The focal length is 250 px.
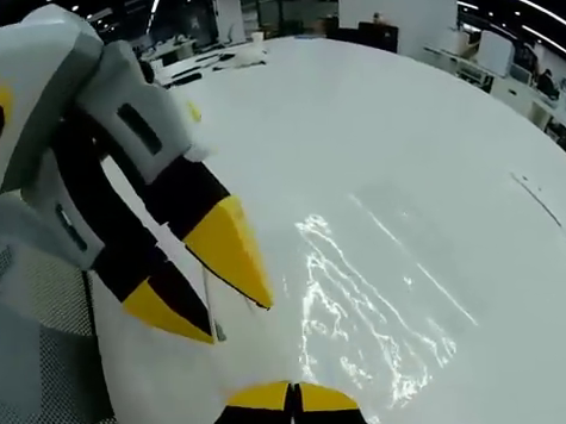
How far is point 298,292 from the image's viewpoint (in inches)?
7.08

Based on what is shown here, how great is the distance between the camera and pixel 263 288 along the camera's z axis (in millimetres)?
100

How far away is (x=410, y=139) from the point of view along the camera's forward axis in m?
0.332

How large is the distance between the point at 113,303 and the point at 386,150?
35.7cm

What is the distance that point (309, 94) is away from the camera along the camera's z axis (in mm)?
468

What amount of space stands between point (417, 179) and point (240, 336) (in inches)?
9.92

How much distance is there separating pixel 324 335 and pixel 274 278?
0.059 meters

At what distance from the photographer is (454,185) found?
25.8 centimetres

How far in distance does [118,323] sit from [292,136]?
0.305 metres

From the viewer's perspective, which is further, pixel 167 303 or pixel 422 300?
pixel 422 300

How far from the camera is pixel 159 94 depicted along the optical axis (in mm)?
77

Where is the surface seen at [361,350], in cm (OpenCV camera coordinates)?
(5.3, 9.1, 14.4)

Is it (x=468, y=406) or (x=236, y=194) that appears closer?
(x=468, y=406)

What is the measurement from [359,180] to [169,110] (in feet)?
0.732

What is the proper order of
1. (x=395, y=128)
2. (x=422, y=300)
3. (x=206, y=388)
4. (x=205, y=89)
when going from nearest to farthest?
(x=206, y=388) → (x=422, y=300) → (x=395, y=128) → (x=205, y=89)

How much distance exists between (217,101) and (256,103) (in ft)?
0.320

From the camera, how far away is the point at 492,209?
229 millimetres

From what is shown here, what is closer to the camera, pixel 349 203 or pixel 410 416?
pixel 410 416

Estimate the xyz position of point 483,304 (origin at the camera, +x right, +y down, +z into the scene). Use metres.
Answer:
(0.171, 0.069, 0.153)

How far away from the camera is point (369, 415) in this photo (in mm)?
112

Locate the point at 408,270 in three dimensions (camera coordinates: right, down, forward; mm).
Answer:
(103, 45, 184)

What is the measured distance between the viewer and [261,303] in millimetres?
103

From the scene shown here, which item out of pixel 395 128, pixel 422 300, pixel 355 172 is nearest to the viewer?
pixel 422 300
